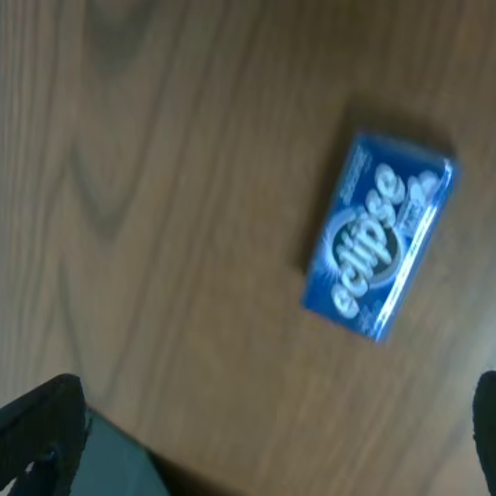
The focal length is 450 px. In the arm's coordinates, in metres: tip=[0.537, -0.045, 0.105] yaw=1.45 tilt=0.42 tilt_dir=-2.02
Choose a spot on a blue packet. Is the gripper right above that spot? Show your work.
Blue packet: pixel (397, 177)
Where the gripper would land: (365, 272)
Error right in the picture: about 0.009 m
Error up in the picture: about 0.038 m
Picture right, in the arm's axes = (cos(yaw), sin(yaw)) = (cos(1.45), sin(1.45)) = (0.121, 0.993)
Picture up, in the arm's axes = (-sin(yaw), cos(yaw)) = (-0.993, 0.121)
Move = error right * picture right + error up * picture up = 0.009 * (0.121, 0.993) + 0.038 * (-0.993, 0.121) = (-0.037, 0.014) m
Target = tip + move = (0.537, -0.045) + (-0.037, 0.014) = (0.500, -0.031) m
Length of the move = sqrt((-0.037)^2 + 0.014^2) = 0.040 m
Lined up (within 0.02 m)? 0.040 >= 0.02, so no
